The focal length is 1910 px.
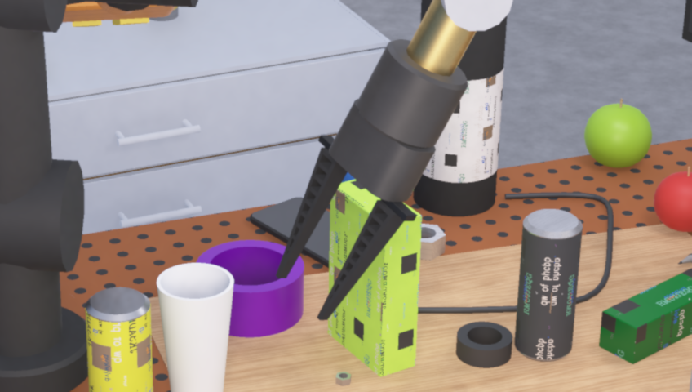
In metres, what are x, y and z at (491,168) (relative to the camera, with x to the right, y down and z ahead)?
(0.152, -0.029, 1.993)

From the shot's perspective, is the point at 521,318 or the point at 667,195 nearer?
the point at 521,318

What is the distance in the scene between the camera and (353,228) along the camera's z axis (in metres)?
1.690

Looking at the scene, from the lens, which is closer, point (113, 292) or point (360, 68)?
point (113, 292)

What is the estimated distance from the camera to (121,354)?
5.090 feet

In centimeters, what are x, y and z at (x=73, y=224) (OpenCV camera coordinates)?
(-23.5, 2.5, 164.3)

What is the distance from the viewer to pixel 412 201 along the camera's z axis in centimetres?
202.8

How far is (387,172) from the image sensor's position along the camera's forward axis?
4.877 feet

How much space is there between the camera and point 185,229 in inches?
77.17

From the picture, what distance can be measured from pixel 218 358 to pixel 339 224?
16.7 cm

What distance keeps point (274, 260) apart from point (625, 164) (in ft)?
1.537

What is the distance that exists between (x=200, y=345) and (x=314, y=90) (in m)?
1.196

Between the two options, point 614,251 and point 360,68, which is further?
point 360,68

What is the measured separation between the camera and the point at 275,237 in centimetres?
194.4

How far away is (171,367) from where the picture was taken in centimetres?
165.6

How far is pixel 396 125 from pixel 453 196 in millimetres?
525

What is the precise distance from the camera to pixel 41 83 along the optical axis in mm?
1567
